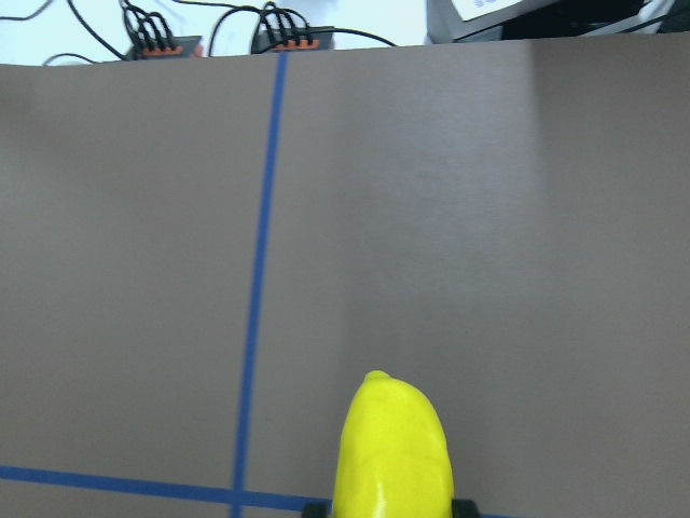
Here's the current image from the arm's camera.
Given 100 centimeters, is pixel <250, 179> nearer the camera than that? Yes
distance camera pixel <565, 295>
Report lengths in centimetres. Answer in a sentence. The distance between the lens and pixel <565, 295> is 38.0 centimeters.
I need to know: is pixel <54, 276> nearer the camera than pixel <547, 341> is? No
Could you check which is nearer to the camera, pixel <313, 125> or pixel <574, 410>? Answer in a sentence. Of pixel <313, 125> and pixel <574, 410>, the shallower in depth is pixel <574, 410>.
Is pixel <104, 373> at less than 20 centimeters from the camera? No
